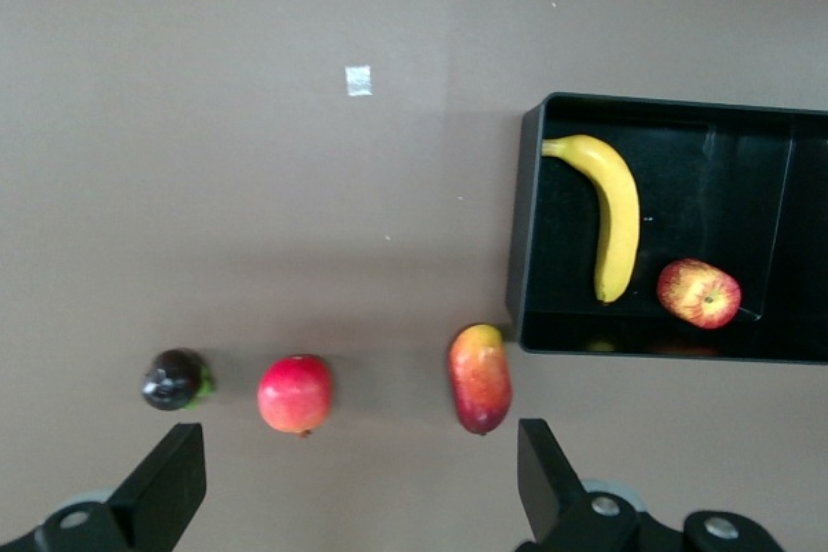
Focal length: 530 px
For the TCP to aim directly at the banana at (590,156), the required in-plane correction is 8.0 inches to the right and 4.1 inches up.
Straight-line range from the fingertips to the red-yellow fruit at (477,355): 16.1 inches.
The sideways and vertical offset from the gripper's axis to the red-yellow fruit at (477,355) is 3.7 inches to the right and 4.0 inches down.
